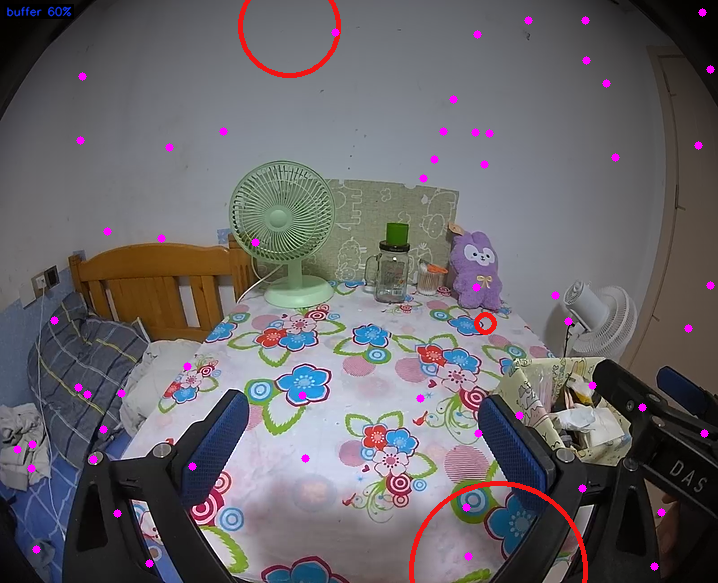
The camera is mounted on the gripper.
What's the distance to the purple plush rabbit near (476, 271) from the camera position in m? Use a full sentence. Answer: The camera is separated from the purple plush rabbit near (476, 271) by 0.647 meters.
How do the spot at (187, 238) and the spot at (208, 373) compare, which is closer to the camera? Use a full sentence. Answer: From the camera's viewpoint, the closer of the spot at (187, 238) and the spot at (208, 373) is the spot at (208, 373).
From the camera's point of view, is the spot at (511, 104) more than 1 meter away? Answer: no
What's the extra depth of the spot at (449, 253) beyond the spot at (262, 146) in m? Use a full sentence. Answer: The depth gap between the spot at (262, 146) and the farther spot at (449, 253) is 0.143 meters.
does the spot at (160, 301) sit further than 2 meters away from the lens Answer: no
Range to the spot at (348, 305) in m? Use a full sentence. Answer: The spot at (348, 305) sits 0.639 meters from the camera.
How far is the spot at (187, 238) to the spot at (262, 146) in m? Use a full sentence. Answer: The 3D distance between the spot at (187, 238) and the spot at (262, 146) comes to 0.360 meters.
